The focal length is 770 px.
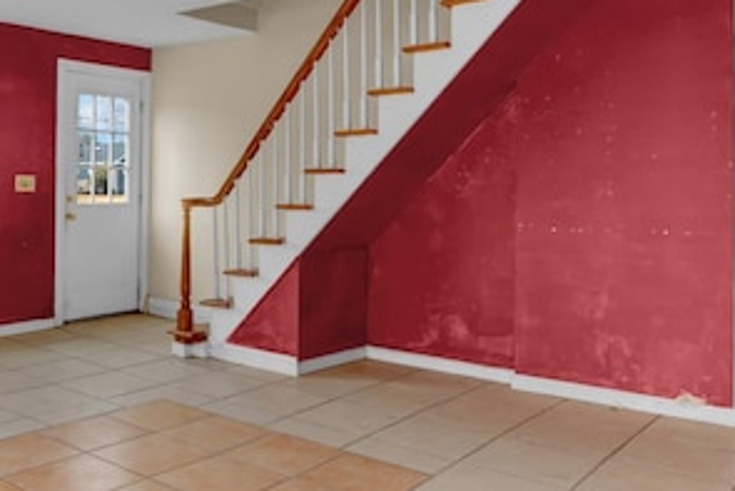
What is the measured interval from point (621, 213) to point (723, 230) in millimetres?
519

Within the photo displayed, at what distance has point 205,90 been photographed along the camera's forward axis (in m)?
6.68

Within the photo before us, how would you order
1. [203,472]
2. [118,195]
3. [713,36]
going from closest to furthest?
[203,472], [713,36], [118,195]

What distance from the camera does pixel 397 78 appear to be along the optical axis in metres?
5.22

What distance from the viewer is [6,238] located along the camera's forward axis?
5874 millimetres

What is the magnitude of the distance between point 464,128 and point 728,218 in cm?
163

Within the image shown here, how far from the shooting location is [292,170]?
5.92 metres

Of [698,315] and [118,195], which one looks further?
[118,195]

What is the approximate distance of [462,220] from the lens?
552 cm

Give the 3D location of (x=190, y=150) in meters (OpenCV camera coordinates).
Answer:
(-1.62, -0.87, 6.82)

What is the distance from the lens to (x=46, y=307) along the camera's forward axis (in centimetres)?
629

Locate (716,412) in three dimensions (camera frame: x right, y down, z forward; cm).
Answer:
(182, 86, 463)

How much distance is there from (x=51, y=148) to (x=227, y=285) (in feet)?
6.41

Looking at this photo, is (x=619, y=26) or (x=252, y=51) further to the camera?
(x=252, y=51)

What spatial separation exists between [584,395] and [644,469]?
1.09 meters

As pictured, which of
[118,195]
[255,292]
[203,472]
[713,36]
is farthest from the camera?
[118,195]

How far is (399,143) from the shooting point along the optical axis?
480 centimetres

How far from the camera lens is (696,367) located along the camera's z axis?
15.3 feet

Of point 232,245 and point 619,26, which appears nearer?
point 619,26

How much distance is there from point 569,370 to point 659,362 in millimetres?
513

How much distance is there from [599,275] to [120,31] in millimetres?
4104

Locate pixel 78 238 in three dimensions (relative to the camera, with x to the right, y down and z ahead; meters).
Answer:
(-2.56, -0.07, 6.51)

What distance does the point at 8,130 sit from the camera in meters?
5.78
